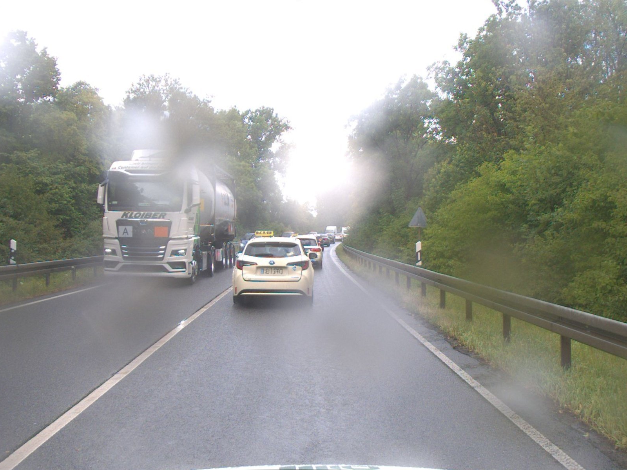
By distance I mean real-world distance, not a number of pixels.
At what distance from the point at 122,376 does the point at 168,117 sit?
49252 millimetres

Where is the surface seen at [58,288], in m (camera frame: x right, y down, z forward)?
(-7.08, 1.42, 17.36)

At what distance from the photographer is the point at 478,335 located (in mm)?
9016

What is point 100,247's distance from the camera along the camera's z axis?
2564 cm

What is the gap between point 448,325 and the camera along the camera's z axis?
10.2 m

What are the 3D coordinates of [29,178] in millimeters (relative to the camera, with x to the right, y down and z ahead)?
(-9498, -1805, 20889)

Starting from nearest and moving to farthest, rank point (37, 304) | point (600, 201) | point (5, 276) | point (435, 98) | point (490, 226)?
point (600, 201) < point (37, 304) < point (5, 276) < point (490, 226) < point (435, 98)

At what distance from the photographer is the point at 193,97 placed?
53711 millimetres

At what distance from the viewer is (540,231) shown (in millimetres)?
16090

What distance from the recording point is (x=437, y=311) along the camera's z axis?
12.1 metres

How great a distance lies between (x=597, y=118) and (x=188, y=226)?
11366 mm

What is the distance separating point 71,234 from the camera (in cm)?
2662

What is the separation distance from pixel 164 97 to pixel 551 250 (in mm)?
41870

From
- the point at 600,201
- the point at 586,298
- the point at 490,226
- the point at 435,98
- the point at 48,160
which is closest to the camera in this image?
the point at 586,298

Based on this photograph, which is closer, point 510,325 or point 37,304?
point 510,325

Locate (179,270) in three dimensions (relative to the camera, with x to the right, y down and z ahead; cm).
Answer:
(-394, 100, 1853)

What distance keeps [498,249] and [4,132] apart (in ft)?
67.4

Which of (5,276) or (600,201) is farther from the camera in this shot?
(5,276)

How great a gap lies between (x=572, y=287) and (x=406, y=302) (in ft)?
11.3

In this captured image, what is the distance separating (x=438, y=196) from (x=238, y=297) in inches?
539

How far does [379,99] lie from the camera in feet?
143

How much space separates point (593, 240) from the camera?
12959mm

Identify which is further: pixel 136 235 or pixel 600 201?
pixel 136 235
